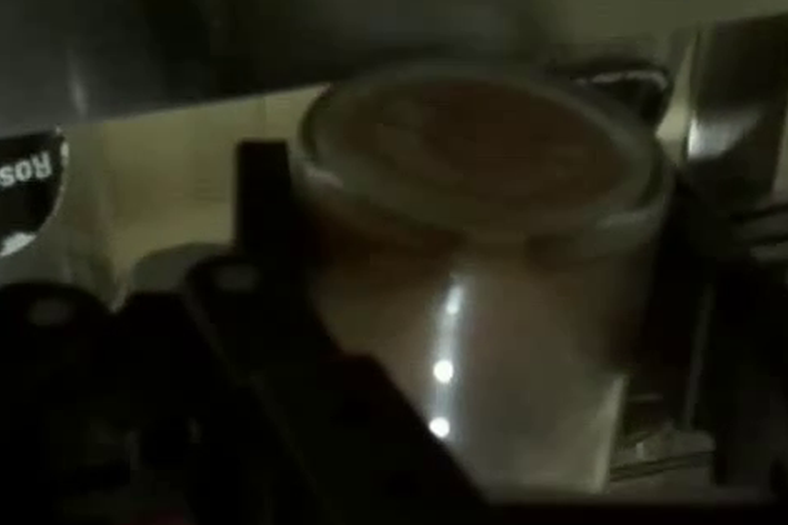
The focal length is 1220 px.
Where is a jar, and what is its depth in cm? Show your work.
Position in the image: (477, 300)
Edges: (318, 236), (645, 308)
Apparent span = sqrt((645 - 318)^2 + (308 - 236)^2) = 335 px
Actual span: about 3.9 cm
Depth = focal length * actual span / apparent span = 1220 * 3.9 / 335 = 14.2 cm
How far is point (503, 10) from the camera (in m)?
0.16
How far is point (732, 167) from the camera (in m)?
0.29
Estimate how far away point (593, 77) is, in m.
0.21
